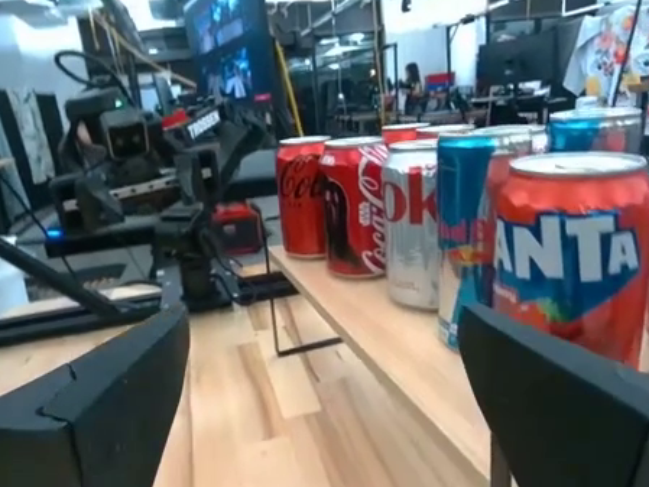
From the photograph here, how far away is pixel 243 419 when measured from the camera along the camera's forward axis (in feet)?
1.572

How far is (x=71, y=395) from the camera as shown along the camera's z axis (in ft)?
0.204

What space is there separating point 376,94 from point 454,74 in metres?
0.885

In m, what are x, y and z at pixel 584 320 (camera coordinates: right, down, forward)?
(0.114, 0.034, 0.215)

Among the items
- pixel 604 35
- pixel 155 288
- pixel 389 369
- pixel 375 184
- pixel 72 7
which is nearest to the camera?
pixel 389 369

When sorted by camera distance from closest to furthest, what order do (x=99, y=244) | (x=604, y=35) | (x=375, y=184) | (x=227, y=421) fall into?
(x=375, y=184) < (x=227, y=421) < (x=99, y=244) < (x=604, y=35)

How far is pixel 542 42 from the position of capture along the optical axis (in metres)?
4.411

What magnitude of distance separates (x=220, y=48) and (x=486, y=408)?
1355mm

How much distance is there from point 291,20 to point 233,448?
560.5 cm

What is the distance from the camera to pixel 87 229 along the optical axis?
0.489 m

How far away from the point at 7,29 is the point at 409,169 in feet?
17.879

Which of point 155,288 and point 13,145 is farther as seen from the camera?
point 13,145

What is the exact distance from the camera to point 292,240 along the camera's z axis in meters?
0.494

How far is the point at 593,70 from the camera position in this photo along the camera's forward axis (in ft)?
16.689

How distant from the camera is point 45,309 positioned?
76.4 cm

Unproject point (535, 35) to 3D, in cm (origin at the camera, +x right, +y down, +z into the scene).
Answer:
(190.5, -189.0, 439.5)

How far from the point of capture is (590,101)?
4812 mm

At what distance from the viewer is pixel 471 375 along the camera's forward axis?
0.104m

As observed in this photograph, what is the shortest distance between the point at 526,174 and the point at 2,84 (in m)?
5.496

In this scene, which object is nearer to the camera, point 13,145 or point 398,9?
point 13,145

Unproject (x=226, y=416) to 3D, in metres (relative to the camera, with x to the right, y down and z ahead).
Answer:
(-0.104, 0.182, 0.486)

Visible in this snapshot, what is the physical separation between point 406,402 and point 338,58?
18.638 feet
